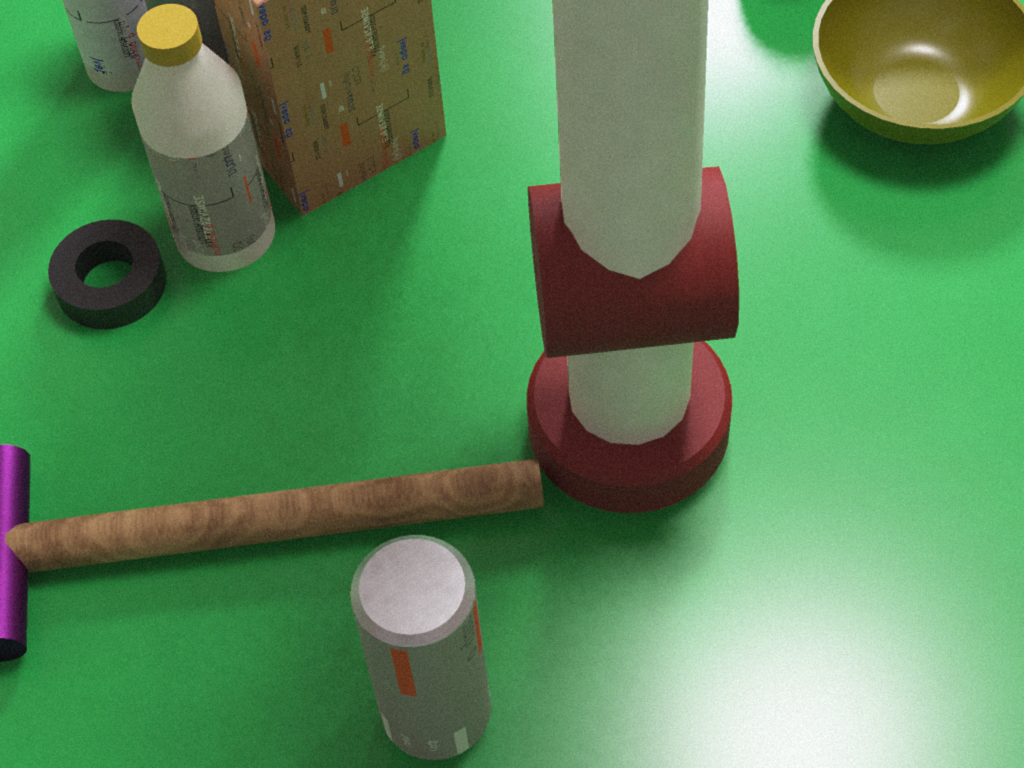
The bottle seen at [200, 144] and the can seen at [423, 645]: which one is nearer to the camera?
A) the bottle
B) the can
B
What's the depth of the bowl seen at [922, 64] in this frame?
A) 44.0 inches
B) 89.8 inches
A
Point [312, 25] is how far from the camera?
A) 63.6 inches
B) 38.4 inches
B
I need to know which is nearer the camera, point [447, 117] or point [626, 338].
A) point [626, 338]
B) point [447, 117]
A
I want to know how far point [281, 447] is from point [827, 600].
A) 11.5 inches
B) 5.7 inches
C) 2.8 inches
A
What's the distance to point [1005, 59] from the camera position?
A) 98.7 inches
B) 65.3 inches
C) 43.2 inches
C
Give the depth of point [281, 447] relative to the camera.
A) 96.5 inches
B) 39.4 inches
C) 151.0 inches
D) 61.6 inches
B
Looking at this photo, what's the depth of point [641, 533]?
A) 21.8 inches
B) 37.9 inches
B
